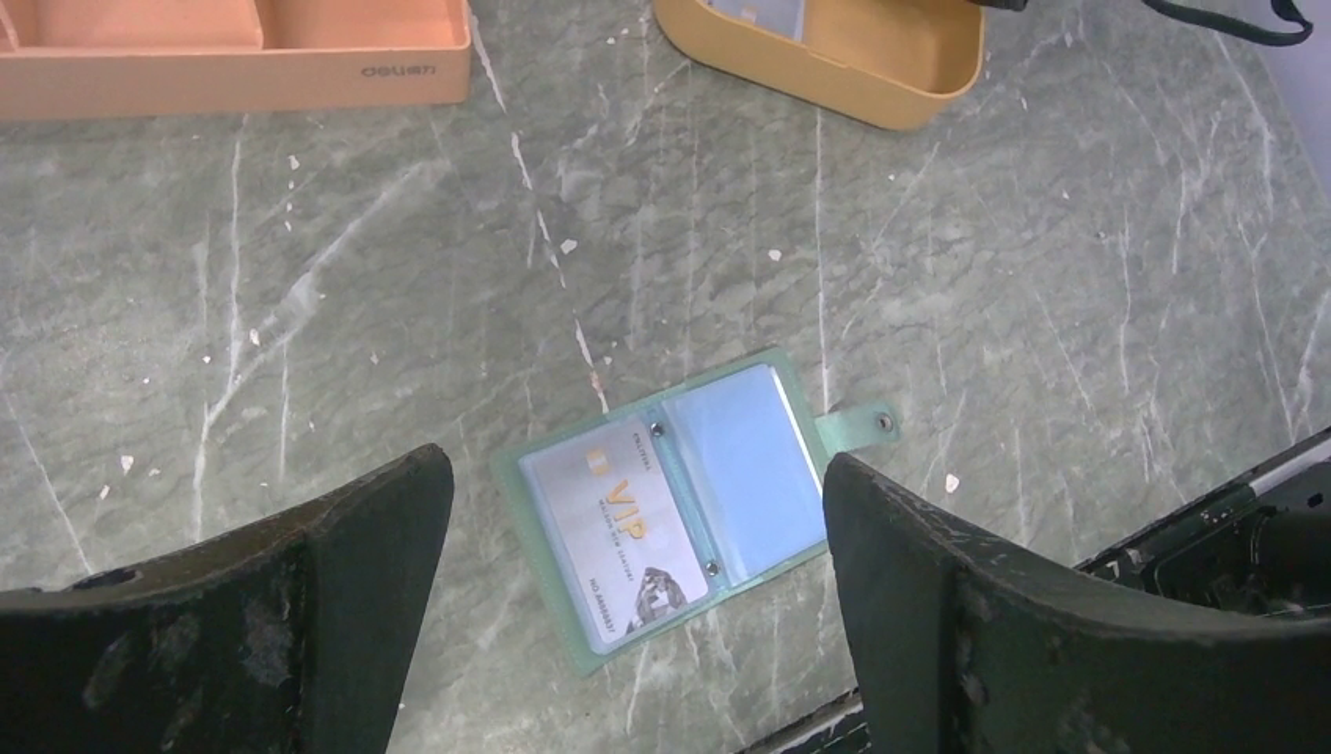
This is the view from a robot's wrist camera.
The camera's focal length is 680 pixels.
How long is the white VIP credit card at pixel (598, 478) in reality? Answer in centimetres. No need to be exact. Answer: Around 9 cm
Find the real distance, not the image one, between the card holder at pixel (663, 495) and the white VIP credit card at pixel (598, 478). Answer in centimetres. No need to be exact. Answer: Around 3 cm
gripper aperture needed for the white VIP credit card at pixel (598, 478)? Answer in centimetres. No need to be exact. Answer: Around 6 cm
